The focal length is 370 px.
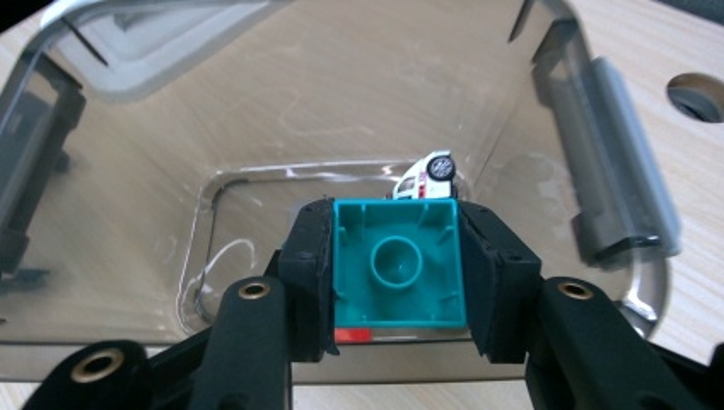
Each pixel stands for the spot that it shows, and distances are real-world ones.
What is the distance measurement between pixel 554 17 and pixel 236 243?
222 millimetres

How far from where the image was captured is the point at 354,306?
0.09 m

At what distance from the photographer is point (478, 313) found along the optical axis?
8.1 cm

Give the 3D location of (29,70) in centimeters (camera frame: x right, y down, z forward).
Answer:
(-14.4, -5.8, 16.0)

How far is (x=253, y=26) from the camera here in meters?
0.35

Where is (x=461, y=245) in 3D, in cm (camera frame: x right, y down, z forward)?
(2.4, 1.0, 9.0)

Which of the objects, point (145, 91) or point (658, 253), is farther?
point (145, 91)

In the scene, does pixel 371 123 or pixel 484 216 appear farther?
pixel 371 123

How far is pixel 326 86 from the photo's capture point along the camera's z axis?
31.3 centimetres

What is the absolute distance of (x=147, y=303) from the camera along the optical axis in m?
0.24

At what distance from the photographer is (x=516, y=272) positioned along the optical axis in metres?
0.07

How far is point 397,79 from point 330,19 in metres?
0.10

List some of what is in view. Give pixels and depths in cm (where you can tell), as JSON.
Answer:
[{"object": "unmarked teal brick", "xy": [398, 262], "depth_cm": 9.5}, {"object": "clear bin", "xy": [598, 180]}]

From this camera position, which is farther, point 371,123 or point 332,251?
point 371,123

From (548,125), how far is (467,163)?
0.393 feet

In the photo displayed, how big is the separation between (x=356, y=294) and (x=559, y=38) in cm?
13.2

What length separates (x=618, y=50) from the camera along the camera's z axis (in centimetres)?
31.0

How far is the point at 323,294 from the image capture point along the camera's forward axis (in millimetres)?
77
